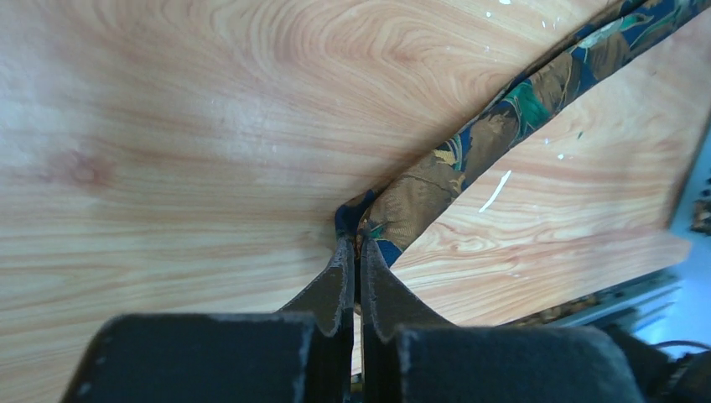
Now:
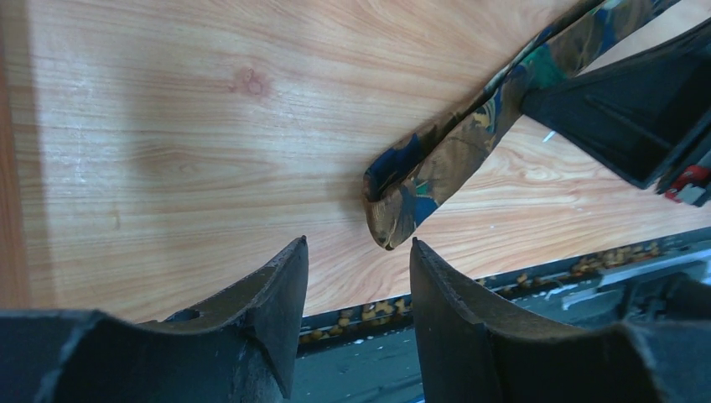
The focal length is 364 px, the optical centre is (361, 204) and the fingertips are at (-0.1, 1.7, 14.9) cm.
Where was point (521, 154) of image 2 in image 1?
[454, 226]
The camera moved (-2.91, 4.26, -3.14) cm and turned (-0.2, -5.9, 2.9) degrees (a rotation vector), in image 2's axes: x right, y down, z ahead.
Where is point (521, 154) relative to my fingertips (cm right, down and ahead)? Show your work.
Match in image 1: (454, 226)
Lens distortion: small
Corrected for the turn = (454, 226) rotated by (0.2, 5.9, -2.9) degrees = (496, 220)
Parallax in y = 220 − 154 = 66 px
Pixels from centre = 220 − 204 = 16 px
Depth = (focal length × move down − pixels from centre × move ahead) / parallax = (364 × 4.26 − 16 × (-3.14)) / 66 = (1550.64 − (-50.24)) / 66 = 1600.88 / 66 = 24.3 cm
Right of the camera = (x − centre x) × depth / focal length = (521 − 361) × 24.3 / 364 = 10.7 cm
Down from the camera = (y − centre y) × depth / focal length = (154 − 204) × 24.3 / 364 = -3.3 cm
From the fingertips = (right, down, depth) − fingertips = (10.7, -3.3, 24.3) − (-0.1, 1.7, 14.9) = (10.8, -5.0, 9.4) cm
Between the fingers? no
